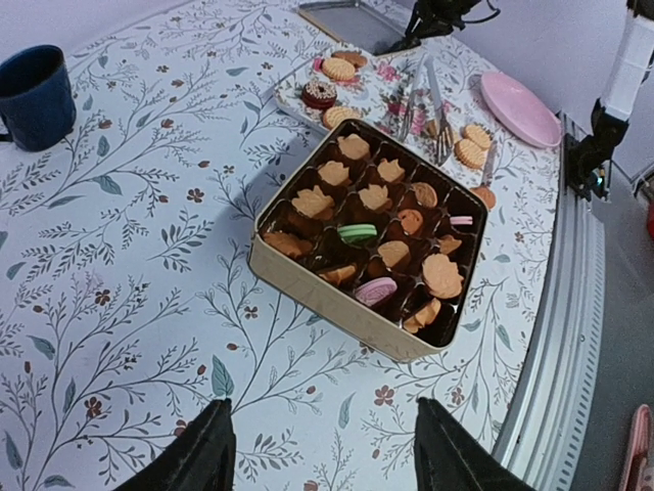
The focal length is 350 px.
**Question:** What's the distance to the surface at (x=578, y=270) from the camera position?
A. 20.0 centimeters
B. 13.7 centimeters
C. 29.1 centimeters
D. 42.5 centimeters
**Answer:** D. 42.5 centimeters

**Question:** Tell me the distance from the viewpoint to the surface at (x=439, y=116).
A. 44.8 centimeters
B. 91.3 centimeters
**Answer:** A. 44.8 centimeters

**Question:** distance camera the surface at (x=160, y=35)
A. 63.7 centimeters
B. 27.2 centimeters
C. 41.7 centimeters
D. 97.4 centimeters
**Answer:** C. 41.7 centimeters

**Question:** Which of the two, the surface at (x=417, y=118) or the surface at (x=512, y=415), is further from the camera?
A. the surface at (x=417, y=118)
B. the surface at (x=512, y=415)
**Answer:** A. the surface at (x=417, y=118)

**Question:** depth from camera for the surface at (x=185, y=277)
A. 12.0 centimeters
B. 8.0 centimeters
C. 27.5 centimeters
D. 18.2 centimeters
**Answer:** C. 27.5 centimeters

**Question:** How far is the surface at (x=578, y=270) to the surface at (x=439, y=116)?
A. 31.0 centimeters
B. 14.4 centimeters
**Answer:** A. 31.0 centimeters

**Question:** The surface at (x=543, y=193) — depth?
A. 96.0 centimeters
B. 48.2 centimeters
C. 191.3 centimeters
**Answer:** B. 48.2 centimeters

